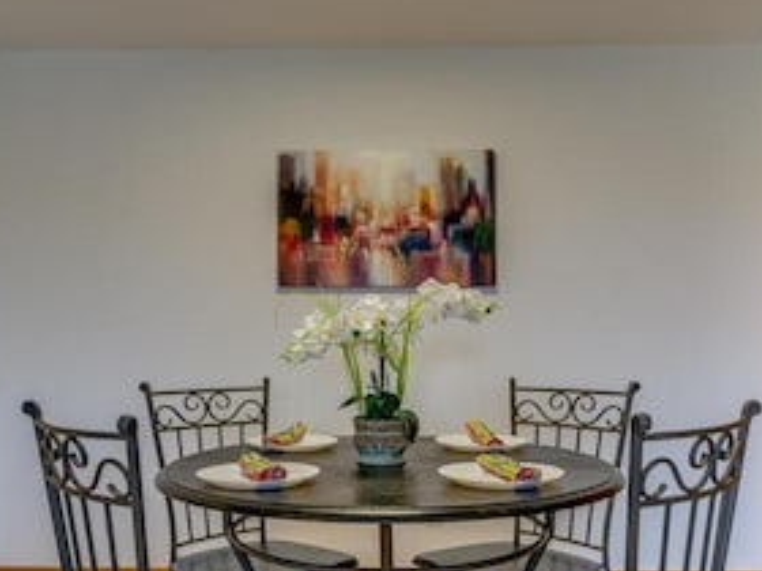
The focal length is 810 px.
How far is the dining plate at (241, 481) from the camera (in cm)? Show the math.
Endpoints: (194, 475), (318, 475)
Real span ≈ 26.7 cm
Span in pixels = 318 − 194 = 124 px
Distance from the camera = focal length × real span / span in pixels = 810 × 26.7 / 124 = 174.4 cm
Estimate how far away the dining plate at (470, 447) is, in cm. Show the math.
Endpoints: (434, 442), (530, 443)
Real span ≈ 26.2 cm
Span in pixels = √((530 − 434)² + (443 − 442)²) = 96 px
Distance from the camera = focal length × real span / span in pixels = 810 × 26.2 / 96 = 221.1 cm
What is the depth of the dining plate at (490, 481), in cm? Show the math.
Endpoints: (437, 472), (561, 477)
Real span ≈ 26.7 cm
Span in pixels = √((561 − 437)² + (477 − 472)²) = 124 px
Distance from the camera = focal length × real span / span in pixels = 810 × 26.7 / 124 = 174.4 cm
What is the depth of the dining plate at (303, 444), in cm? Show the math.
Endpoints: (250, 444), (338, 444)
Real span ≈ 24.1 cm
Span in pixels = 338 − 250 = 88 px
Distance from the camera = focal length × real span / span in pixels = 810 × 24.1 / 88 = 221.8 cm
